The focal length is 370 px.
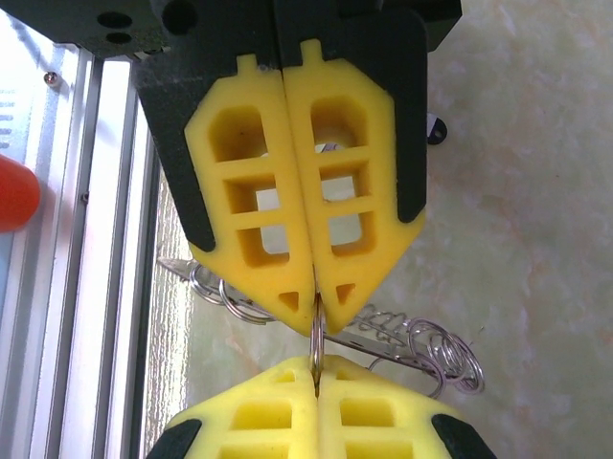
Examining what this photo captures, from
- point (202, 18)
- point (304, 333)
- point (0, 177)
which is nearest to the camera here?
point (202, 18)

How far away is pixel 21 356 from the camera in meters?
0.247

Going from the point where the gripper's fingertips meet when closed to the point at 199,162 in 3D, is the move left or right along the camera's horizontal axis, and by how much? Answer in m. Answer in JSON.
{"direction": "left", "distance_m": 0.023}

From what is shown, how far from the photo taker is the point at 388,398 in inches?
2.77

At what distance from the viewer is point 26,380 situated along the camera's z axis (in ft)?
0.802

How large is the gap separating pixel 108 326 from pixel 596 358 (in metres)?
0.334

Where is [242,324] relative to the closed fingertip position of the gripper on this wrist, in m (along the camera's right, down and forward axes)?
(-0.047, 0.028, 0.159)

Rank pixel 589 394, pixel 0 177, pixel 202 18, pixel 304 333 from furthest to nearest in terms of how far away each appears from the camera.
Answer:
pixel 589 394, pixel 0 177, pixel 304 333, pixel 202 18

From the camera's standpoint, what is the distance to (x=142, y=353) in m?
0.253

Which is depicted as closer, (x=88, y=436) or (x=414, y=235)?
(x=414, y=235)

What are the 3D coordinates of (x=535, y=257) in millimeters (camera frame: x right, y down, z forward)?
(162, 20, 264)

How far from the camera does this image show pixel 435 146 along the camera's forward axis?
278 millimetres

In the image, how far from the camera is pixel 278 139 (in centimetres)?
7.0

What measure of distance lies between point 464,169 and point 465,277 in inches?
3.13

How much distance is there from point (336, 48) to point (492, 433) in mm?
270

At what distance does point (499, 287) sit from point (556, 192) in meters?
0.085

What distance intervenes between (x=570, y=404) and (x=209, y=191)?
0.289 meters

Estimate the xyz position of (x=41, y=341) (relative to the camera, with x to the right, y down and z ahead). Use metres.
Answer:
(-0.181, 0.076, 0.249)

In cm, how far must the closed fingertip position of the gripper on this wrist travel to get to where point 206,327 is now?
17.7

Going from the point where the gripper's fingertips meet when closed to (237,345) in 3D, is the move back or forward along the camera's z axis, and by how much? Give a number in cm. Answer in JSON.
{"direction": "forward", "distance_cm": 15.7}

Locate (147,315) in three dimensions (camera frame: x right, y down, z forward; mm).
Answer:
(-111, 59, 256)

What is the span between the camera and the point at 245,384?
0.076 metres

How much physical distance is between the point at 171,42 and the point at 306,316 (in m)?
0.062

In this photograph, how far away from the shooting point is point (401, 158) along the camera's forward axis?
0.073 m

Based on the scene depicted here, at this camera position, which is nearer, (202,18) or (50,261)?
(202,18)

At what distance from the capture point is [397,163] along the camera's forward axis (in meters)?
0.073
